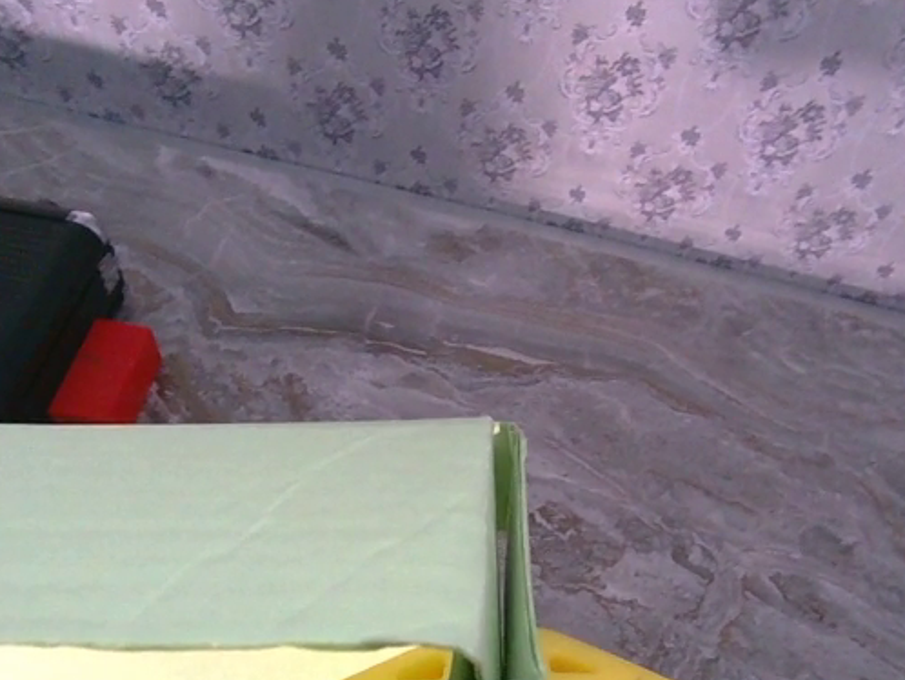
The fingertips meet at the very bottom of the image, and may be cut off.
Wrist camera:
Query: Looking at this frame, how far are the fingertips from the black case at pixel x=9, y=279?
Result: 34.1 centimeters
Query: How far does the hand need to go straight ahead to be even with the small red block?
Result: 26.1 centimeters
Query: How far to the left or right of where the gripper is pointing is the small red block?
Result: left 18.8 centimeters
